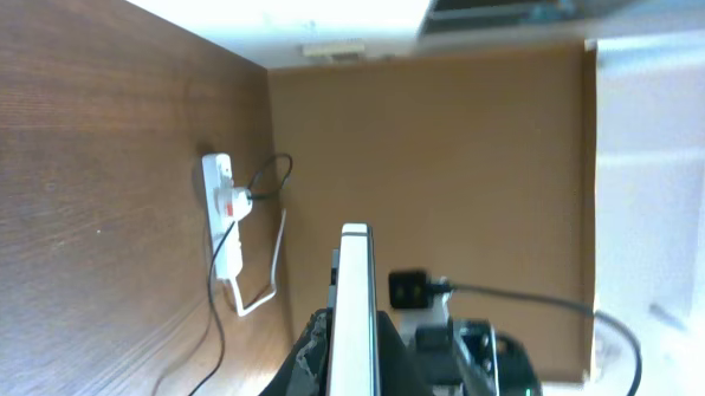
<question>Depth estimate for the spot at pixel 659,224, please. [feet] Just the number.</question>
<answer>7.0</answer>
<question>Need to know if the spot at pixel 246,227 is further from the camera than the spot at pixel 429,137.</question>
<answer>No</answer>
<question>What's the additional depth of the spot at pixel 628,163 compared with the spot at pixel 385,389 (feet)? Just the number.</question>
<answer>6.3</answer>
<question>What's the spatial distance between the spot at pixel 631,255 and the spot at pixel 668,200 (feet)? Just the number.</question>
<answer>1.3</answer>
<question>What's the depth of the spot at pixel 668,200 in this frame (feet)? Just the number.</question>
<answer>6.7</answer>
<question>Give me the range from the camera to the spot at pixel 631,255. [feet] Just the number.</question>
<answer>7.3</answer>
